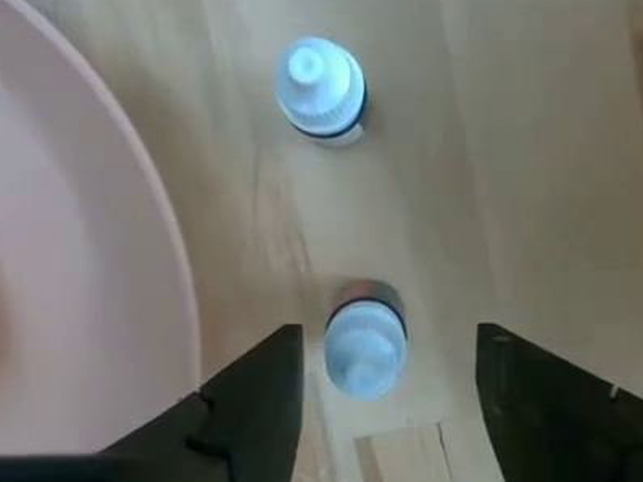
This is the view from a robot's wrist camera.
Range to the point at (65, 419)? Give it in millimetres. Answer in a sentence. The depth of the point at (65, 419) is 141 millimetres.
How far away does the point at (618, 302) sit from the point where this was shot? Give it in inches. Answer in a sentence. The depth of the point at (618, 302) is 5.0 inches.
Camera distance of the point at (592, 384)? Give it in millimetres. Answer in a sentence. From the lens, the point at (592, 384) is about 73 millimetres away.
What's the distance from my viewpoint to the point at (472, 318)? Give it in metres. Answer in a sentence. The point at (472, 318) appears at a camera distance of 0.133 metres.
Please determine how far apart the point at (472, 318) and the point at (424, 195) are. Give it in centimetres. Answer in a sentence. The point at (472, 318) and the point at (424, 195) are 3.4 centimetres apart.
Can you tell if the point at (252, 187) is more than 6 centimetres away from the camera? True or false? true
